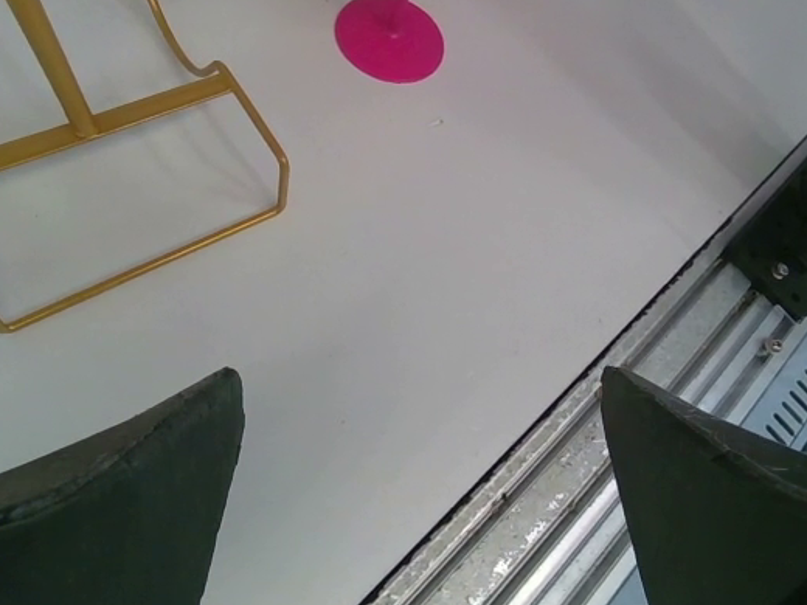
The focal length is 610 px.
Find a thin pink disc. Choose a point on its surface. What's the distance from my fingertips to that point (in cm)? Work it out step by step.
Where the fingertips would meet: at (421, 385), depth ~ 14.9 cm
Thin pink disc: at (396, 48), depth ~ 40.3 cm
Ahead = object depth - fingertip depth = 40.3 - 14.9 = 25.4 cm
Right of the fingertips ~ -2.0 cm
Down from the fingertips ~ -19.3 cm
Distance = sqrt(ahead**2 + right**2 + down**2) = sqrt(25.4**2 + (-2.0)**2 + (-19.3)**2) = 32.0 cm
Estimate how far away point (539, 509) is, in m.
0.321
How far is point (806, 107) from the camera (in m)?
0.500
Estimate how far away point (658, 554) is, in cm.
11.4
